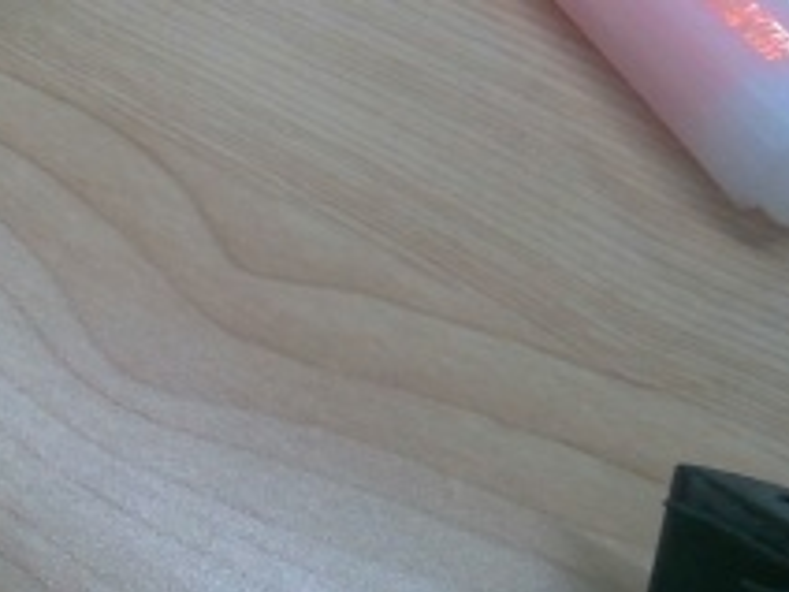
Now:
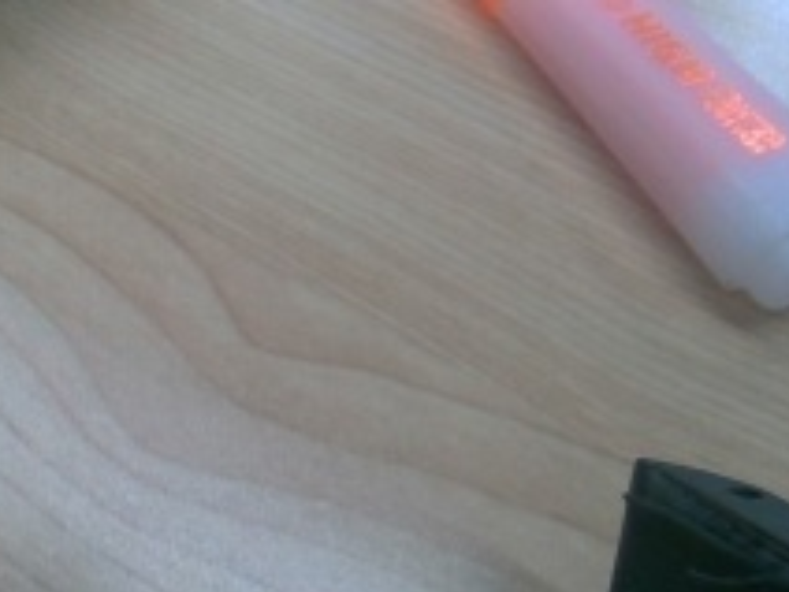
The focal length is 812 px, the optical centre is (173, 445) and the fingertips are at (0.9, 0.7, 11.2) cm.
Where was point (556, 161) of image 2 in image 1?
[558, 81]
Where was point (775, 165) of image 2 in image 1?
out of view
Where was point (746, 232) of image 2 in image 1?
[761, 146]
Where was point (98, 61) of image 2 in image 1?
out of view
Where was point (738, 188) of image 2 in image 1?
[754, 98]
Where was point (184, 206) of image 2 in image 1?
[166, 128]
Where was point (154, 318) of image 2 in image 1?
[135, 241]
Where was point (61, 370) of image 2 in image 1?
[36, 295]
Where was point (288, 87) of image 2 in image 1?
[275, 7]
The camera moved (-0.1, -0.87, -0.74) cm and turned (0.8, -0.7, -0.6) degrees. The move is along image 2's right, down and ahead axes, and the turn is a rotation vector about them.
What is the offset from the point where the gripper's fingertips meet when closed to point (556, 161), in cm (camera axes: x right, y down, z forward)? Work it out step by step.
In image 1: (558, 81)
Lens distortion: small
Corrected for the turn = (558, 81) rotated by (-0.8, 0.7, 0.6) degrees = (572, 97)
Disparity in y = 97 − 161 = -64 px
Pixels from centre = 97 − 445 = -348 px
Depth = (focal length × move down − pixels from centre × move ahead) ÷ disparity = (812 × (-0.87) − (-348) × (-0.74)) ÷ (-64) = (-706.44 − 257.52) ÷ (-64) = -963.96 ÷ (-64) = 15.1 cm
Right of the camera = (x − centre x) × depth ÷ focal length = (556 − 173) × 15.1 ÷ 812 = 7.1 cm
Down from the camera = (y − centre y) × depth ÷ focal length = (161 − 445) × 15.1 ÷ 812 = -5.3 cm
From the fingertips = (right, down, depth) − fingertips = (7.1, -5.3, 15.1) − (0.9, 0.7, 11.2) = (6.2, -6.0, 3.9) cm
Between the fingers? no
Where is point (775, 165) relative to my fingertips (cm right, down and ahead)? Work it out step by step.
In image 1: out of view, so can't triangulate
Estimated depth ≈ 12.5 cm
Right of the camera ≈ 9.4 cm
Down from the camera ≈ -4.4 cm
From the fingertips = (right, down, depth) − fingertips = (9.4, -4.4, 12.5) − (0.9, 0.7, 11.2) = (8.5, -5.1, 1.3) cm
Between the fingers? no
